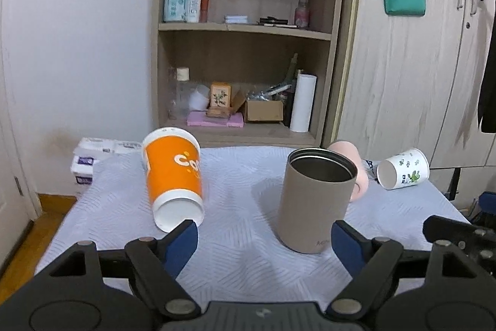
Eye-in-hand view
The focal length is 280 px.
If the orange paper cup at 170,151 were picked up and set down at the small white paper cup at 408,168, it would have traveled across the image to the right.
Left/right direction to push the small white paper cup at 408,168 to the taupe cup at 328,173: left.
